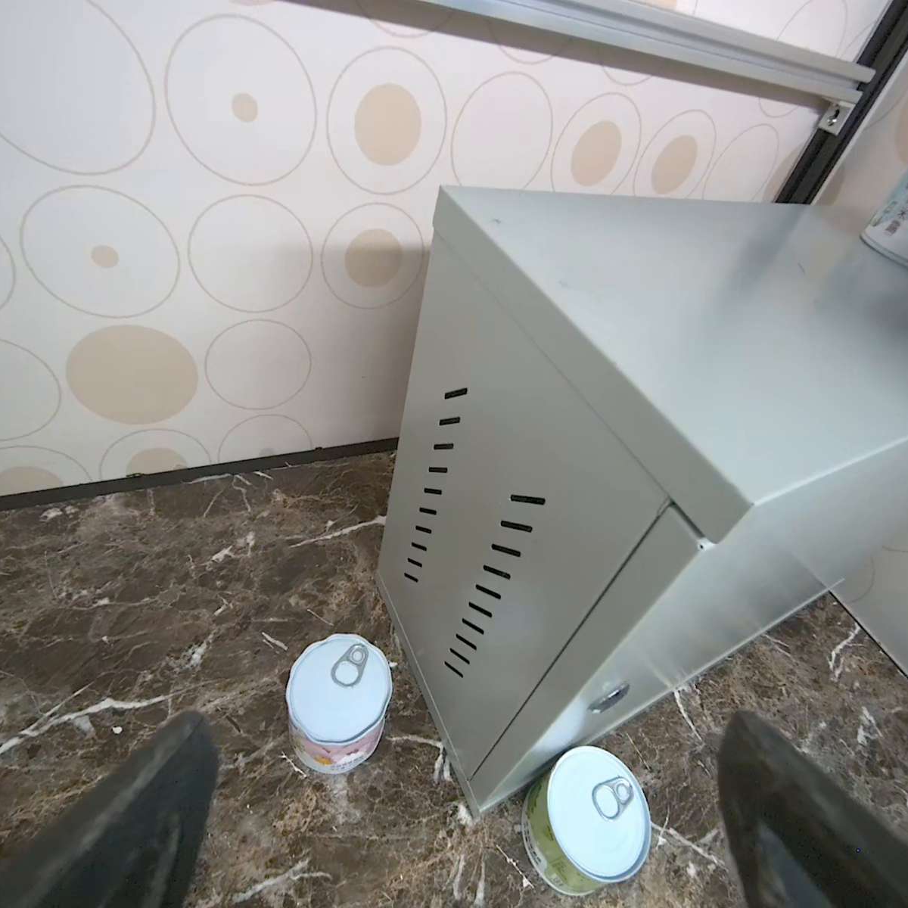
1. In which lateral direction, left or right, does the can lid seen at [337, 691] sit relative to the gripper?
left
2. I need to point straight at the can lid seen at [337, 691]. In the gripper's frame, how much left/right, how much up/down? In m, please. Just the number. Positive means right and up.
-0.089, -0.220
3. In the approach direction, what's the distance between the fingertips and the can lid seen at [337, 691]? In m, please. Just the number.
0.195
